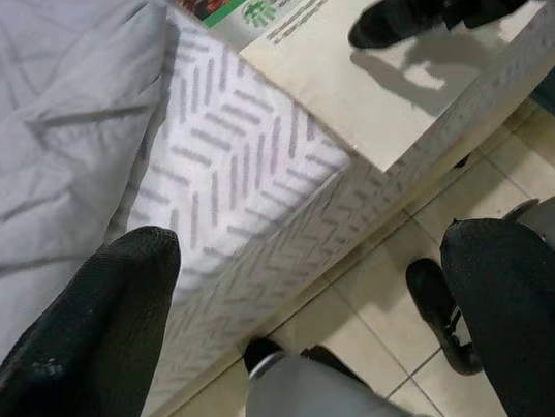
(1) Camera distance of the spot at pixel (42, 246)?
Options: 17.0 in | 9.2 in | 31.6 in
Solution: 9.2 in
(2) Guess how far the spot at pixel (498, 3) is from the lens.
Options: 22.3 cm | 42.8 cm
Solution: 22.3 cm
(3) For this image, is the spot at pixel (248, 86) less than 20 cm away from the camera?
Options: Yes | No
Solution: No
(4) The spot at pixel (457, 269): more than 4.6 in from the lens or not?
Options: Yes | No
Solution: No
